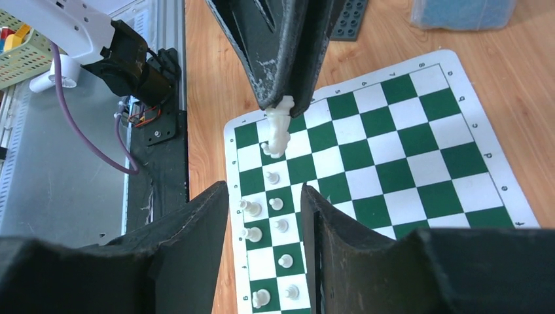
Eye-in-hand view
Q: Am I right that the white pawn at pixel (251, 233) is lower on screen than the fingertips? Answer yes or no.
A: Yes.
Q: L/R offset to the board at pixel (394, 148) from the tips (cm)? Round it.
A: 15cm right.
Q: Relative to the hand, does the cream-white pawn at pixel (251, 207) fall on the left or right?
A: Left.
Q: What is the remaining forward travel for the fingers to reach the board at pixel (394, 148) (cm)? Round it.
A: 15cm.
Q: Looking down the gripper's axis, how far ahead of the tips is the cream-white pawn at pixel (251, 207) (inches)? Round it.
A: 4in.
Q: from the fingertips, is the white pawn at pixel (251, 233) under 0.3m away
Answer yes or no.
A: Yes.
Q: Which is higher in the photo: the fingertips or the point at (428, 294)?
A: The fingertips.
